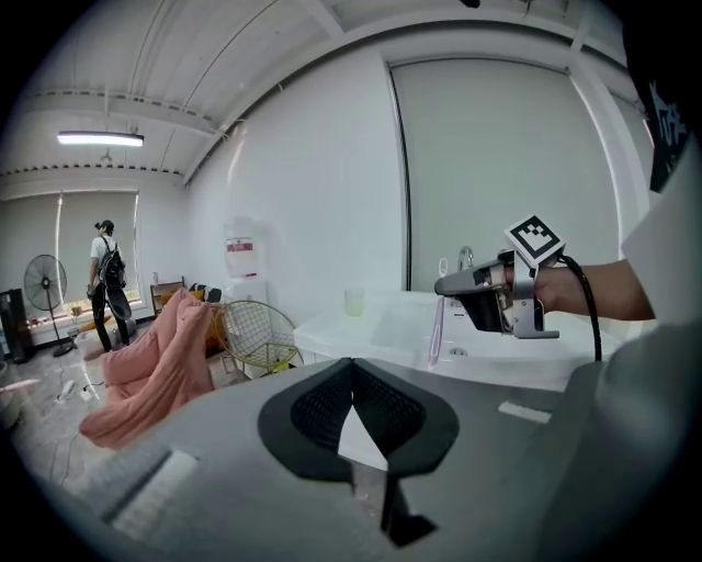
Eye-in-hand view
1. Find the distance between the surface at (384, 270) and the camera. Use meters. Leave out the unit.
0.838
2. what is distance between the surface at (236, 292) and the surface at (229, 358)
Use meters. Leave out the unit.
0.927
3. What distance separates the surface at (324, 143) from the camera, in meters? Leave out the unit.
0.896
